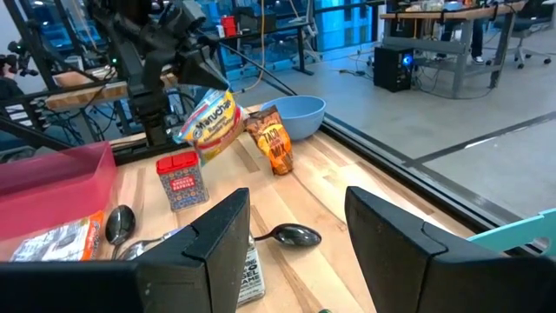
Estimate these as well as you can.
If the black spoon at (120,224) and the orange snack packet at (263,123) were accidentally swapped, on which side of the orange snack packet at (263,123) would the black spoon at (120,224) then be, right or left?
right
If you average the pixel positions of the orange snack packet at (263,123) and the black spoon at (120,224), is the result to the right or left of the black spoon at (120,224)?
right
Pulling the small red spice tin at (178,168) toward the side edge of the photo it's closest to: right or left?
left
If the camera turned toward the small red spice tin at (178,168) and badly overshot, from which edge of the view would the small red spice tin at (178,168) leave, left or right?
right
